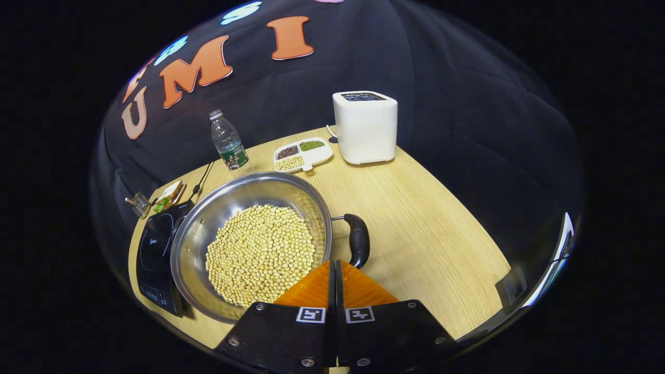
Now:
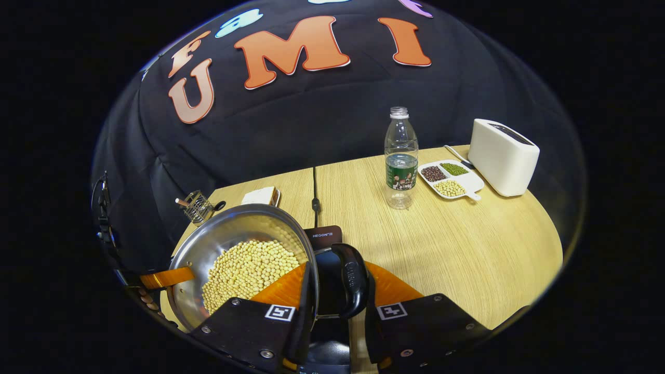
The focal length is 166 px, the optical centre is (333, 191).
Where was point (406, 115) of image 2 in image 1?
[219, 115]
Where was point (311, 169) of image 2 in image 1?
[212, 163]
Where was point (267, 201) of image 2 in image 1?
[172, 191]
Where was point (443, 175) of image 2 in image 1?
[296, 152]
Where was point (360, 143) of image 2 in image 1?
[247, 136]
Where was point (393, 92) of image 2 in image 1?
[271, 87]
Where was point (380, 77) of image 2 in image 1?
[258, 76]
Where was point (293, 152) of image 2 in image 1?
[199, 152]
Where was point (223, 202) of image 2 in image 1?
[157, 198]
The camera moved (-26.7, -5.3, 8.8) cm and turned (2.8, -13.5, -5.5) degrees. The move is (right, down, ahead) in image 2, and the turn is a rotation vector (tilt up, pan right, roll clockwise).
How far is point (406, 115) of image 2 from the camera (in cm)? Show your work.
Match in image 1: (219, 115)
Lens distortion: too large to triangulate
Estimated depth ≈ 21.5 cm
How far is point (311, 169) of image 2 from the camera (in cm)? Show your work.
Match in image 1: (212, 163)
Lens distortion: too large to triangulate
Estimated depth ≈ 52.3 cm
